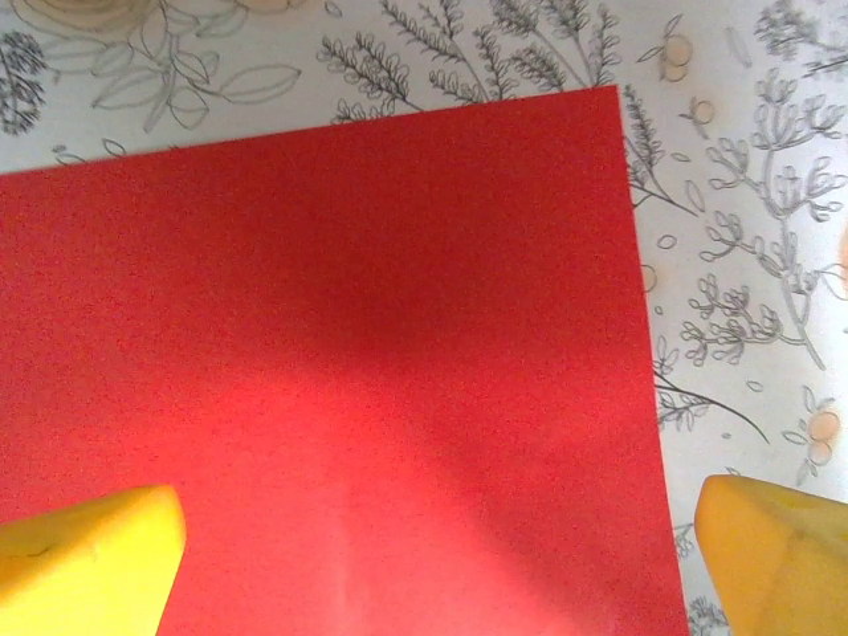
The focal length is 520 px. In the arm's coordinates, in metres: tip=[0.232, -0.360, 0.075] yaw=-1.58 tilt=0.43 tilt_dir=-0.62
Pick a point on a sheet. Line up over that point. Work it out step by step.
Sheet: at (331, 343)
Where the gripper would land: (384, 417)
Offset right in the picture ≈ -0.015 m
Offset up in the picture ≈ 0.022 m
Picture right, in the arm's axes = (cos(yaw), sin(yaw)) = (cos(-1.58), sin(-1.58)) = (-0.009, -1.000)
Picture up, in the arm's axes = (-sin(yaw), cos(yaw)) = (1.000, -0.009)
Move = offset right · picture right + offset up · picture up = -0.015 · (-0.009, -1.000) + 0.022 · (1.000, -0.009) = (0.022, 0.015) m
Target = tip + move = (0.232, -0.360) + (0.022, 0.015) = (0.254, -0.345) m
Distance to move = √(0.022² + 0.015²) = 0.027 m
Lined up before moving (within 0.02 m)? 0.027 ≥ 0.02, so no
